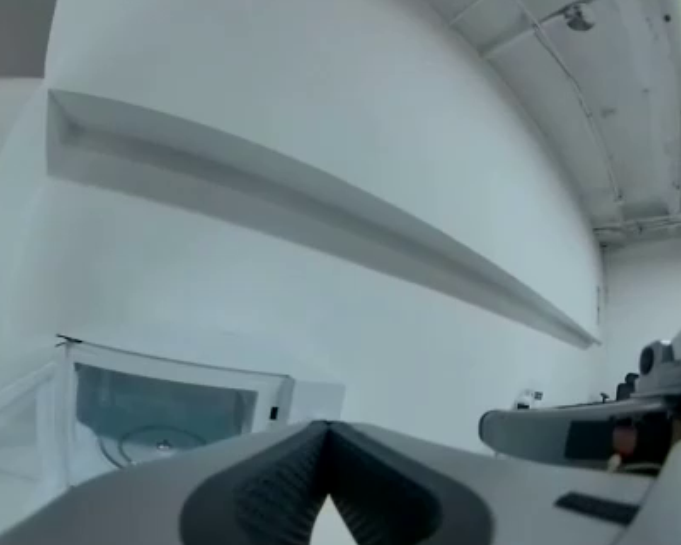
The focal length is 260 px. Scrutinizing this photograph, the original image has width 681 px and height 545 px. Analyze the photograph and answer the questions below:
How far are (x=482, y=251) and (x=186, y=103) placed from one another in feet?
3.561

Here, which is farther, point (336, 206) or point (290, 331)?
point (336, 206)

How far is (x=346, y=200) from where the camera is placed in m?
0.771

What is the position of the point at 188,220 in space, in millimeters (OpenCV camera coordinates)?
(-394, -141, 607)

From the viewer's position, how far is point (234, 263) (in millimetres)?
657

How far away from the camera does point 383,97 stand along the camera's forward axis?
2.565 feet

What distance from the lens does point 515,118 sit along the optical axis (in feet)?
4.712

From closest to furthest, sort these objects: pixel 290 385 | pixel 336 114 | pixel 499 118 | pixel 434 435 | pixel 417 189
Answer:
1. pixel 290 385
2. pixel 336 114
3. pixel 417 189
4. pixel 434 435
5. pixel 499 118

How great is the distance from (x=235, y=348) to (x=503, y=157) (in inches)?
60.21

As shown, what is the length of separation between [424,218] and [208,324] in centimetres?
71.2

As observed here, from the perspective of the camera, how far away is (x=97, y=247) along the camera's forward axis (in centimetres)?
48.2

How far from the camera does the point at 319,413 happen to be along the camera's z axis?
1.258 ft

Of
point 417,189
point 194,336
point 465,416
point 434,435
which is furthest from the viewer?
point 465,416

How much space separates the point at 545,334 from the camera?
176.4 cm

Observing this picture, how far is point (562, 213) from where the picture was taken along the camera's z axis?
1.758m

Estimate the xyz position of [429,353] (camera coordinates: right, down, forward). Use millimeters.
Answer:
(370, 329, 994)

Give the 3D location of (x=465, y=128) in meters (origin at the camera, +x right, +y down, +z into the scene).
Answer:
(0.563, -0.659, 1.035)

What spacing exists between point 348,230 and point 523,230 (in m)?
1.035

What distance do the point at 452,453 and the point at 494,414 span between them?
0.267 ft

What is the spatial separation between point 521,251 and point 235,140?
1359 mm

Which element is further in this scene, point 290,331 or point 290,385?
point 290,331

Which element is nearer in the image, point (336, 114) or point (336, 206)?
point (336, 114)

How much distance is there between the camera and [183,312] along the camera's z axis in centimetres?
57.3
